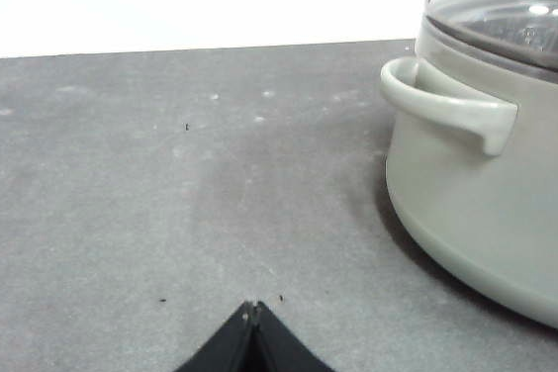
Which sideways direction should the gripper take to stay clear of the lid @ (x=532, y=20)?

left

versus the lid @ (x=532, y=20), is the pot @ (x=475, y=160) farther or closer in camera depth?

closer

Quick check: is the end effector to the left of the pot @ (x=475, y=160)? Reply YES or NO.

YES

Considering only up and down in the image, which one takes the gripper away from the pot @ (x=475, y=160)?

down

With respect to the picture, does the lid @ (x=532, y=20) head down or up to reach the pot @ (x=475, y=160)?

down

